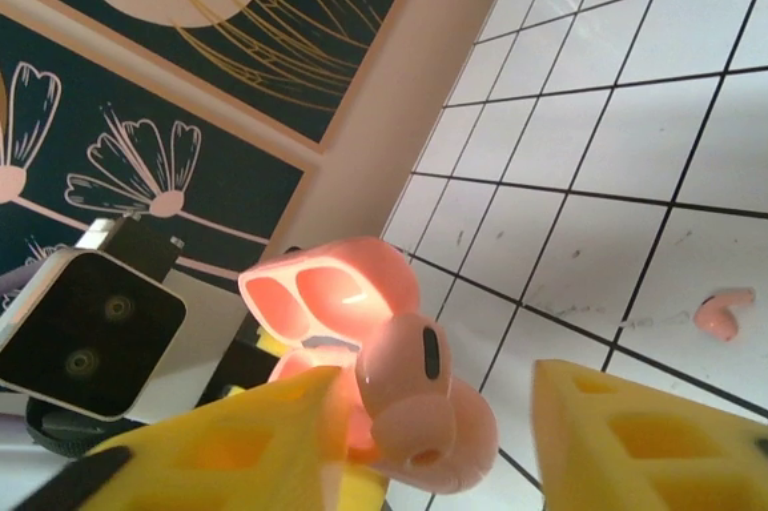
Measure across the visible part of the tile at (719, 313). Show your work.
Real span ≈ 9.5 cm
Endpoints: (695, 376), (756, 218)
Span in the image = √((756 - 695)² + (376 - 218)²) = 169 px
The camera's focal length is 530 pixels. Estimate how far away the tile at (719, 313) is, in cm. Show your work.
Depth = focal length · real span / span in the image = 530 · 9.5 / 169 = 29.8 cm
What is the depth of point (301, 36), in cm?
70.8
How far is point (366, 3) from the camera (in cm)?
74.2
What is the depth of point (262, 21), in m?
0.684
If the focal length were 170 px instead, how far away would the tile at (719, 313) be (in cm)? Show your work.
Depth = focal length · real span / span in the image = 170 · 9.5 / 169 = 9.6 cm
